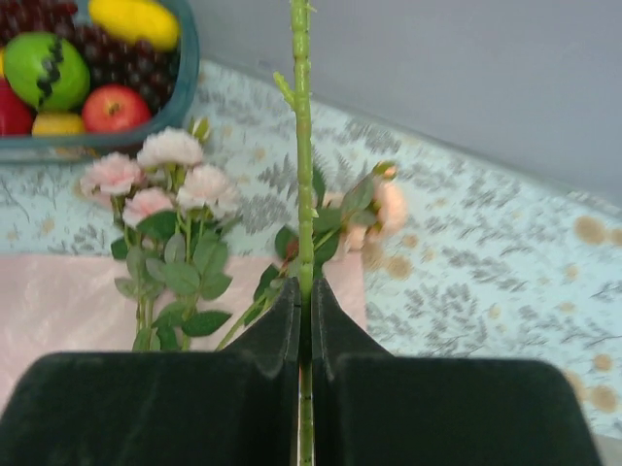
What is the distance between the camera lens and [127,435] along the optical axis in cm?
3.0

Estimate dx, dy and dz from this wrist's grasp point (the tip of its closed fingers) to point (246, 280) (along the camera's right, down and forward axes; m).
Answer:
(-0.074, 0.030, 0.293)

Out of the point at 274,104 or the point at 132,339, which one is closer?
the point at 132,339

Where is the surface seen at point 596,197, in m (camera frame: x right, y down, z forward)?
(0.377, -0.053, 0.499)

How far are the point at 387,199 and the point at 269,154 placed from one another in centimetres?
18.4

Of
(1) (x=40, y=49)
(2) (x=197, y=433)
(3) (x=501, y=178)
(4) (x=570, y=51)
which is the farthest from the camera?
(3) (x=501, y=178)

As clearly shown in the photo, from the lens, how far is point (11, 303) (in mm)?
422

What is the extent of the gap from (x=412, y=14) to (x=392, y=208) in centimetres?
20.1

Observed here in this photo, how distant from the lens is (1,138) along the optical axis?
402 millimetres

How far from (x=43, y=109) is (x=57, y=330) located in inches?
9.85

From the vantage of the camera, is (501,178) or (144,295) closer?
(144,295)

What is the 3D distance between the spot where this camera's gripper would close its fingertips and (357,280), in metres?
0.30

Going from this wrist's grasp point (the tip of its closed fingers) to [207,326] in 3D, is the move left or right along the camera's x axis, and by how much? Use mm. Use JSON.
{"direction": "left", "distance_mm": 107}

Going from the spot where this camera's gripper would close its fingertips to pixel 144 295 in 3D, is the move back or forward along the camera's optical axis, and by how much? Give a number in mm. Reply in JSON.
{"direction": "forward", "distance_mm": 252}

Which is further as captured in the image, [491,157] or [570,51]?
[491,157]

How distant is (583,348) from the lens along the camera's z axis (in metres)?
0.43

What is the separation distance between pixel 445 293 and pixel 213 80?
1.399 ft

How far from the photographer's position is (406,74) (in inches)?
17.98

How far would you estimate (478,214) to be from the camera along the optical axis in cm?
48.4

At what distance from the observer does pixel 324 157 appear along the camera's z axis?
0.50m

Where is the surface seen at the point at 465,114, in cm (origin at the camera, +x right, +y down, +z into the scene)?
(19.2, -15.4, 47.5)

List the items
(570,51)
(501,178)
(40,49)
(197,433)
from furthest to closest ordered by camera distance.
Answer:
(501,178)
(40,49)
(570,51)
(197,433)

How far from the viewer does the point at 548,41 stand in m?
0.36

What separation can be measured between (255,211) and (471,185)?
283 mm

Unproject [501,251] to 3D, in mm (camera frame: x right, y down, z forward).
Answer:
(233, 18, 467)

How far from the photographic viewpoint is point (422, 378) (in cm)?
3.2

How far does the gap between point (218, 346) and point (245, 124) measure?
291 millimetres
